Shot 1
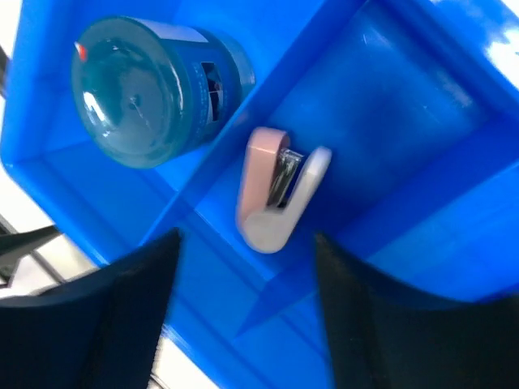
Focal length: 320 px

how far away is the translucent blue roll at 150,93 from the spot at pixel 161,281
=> roughly 76 mm
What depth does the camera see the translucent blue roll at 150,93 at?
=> roughly 130 mm
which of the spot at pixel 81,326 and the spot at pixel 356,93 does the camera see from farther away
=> the spot at pixel 356,93
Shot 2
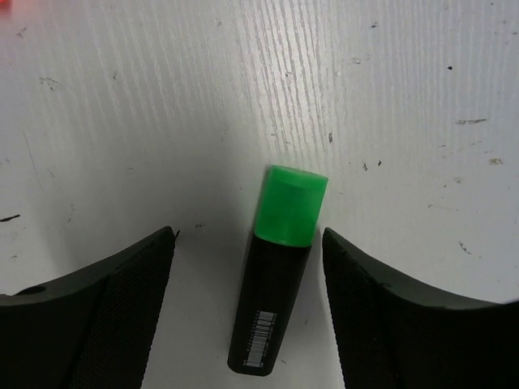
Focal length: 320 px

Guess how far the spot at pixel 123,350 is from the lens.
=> roughly 97 mm
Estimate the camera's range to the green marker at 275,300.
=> roughly 146 mm
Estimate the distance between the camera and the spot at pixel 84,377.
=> roughly 77 mm
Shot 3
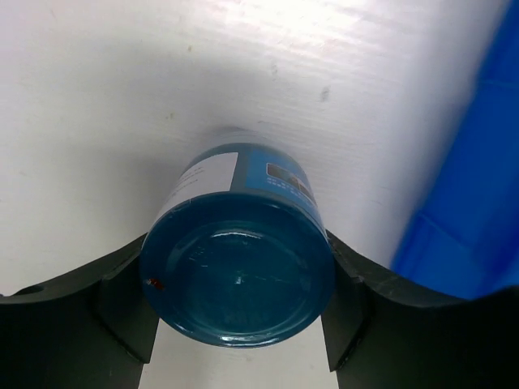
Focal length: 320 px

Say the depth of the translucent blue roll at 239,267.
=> roughly 100 mm
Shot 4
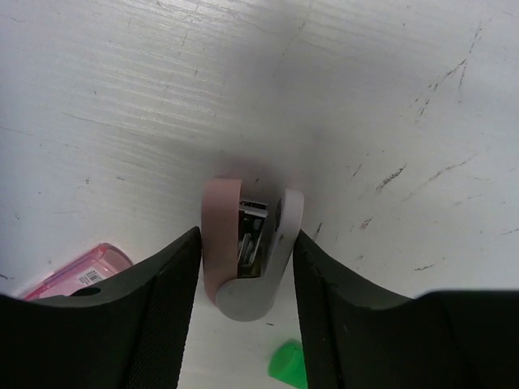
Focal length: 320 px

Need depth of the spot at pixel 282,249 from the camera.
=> roughly 134 mm
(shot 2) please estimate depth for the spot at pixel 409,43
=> roughly 139 mm
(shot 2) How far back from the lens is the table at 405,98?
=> roughly 144 mm
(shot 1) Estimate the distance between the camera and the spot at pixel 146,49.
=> roughly 125 mm
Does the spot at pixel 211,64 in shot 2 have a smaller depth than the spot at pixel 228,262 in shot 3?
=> no
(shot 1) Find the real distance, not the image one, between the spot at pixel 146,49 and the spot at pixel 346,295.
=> roughly 117 mm
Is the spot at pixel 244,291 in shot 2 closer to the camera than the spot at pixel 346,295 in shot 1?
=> no
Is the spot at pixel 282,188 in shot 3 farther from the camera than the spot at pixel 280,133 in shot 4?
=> no
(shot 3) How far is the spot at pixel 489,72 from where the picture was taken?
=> roughly 164 mm
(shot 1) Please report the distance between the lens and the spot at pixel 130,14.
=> roughly 160 mm
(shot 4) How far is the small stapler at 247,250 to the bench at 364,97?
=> roughly 79 mm
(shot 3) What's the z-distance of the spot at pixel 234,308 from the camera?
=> roughly 105 mm
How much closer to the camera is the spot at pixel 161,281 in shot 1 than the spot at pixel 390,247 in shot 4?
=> 44 mm
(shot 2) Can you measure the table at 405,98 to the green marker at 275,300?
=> roughly 110 mm
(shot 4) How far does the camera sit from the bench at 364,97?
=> roughly 127 mm
